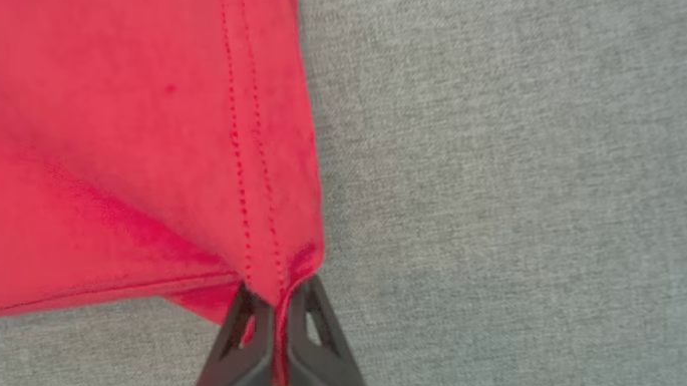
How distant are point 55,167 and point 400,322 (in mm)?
109

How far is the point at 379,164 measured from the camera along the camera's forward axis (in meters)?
0.144

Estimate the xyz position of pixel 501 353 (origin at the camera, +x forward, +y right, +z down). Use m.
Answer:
(0.145, 0.045, 0.046)

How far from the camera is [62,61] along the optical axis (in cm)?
12.9

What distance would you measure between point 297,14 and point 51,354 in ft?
0.422

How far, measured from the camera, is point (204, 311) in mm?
135

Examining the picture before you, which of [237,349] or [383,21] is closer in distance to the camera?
[237,349]

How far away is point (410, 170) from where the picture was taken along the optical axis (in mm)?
145

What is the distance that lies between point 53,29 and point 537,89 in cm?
13.3

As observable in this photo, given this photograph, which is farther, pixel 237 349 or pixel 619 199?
pixel 619 199

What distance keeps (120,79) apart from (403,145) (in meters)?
0.079

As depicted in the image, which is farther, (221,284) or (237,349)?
(221,284)

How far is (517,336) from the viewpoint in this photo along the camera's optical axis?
0.145 metres

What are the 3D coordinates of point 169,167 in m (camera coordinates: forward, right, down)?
(0.121, -0.044, -0.007)

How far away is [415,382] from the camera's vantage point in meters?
0.144

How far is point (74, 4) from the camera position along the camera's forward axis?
0.428 feet

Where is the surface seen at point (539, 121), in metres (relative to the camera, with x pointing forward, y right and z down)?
(0.146, 0.052, -0.019)

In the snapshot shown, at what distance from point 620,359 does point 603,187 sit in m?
0.048

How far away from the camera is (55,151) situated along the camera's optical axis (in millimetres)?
129

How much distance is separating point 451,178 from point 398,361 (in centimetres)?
5.4

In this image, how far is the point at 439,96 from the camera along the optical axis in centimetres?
14.6
